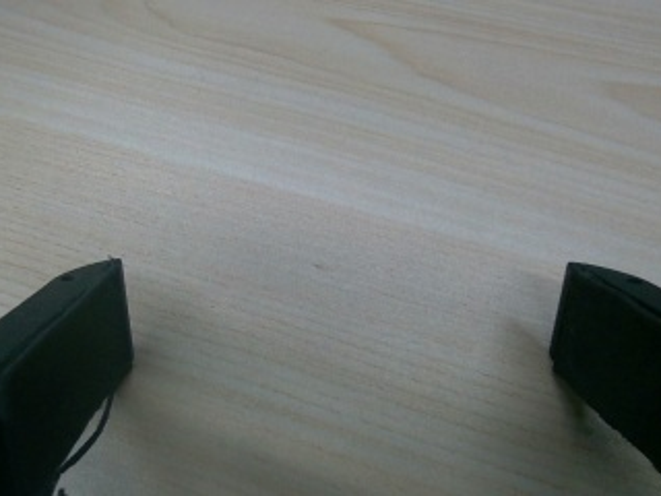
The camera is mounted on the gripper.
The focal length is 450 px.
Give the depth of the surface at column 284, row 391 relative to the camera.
The surface at column 284, row 391 is at a depth of 9.7 cm.
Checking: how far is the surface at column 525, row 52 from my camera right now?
In this image, the depth of the surface at column 525, row 52 is roughly 15.0 cm.
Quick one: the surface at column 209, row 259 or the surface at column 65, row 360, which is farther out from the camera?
As for the surface at column 65, row 360 and the surface at column 209, row 259, the farther away is the surface at column 209, row 259.
